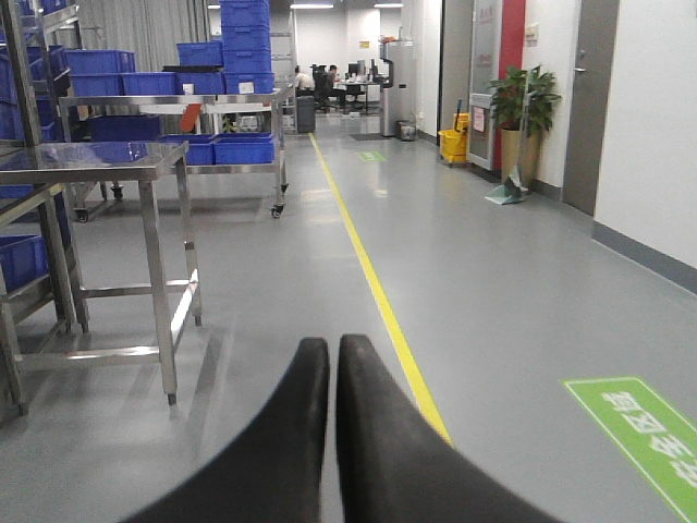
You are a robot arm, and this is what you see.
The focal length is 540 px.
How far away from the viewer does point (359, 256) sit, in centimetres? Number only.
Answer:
305.5
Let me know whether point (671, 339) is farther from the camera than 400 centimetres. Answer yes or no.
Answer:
No
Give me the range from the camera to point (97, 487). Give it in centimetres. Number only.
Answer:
138.3
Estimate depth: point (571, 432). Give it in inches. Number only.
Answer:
61.9
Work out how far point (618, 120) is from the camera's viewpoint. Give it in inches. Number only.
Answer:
118.3
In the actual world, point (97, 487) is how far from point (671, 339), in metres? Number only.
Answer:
2.050
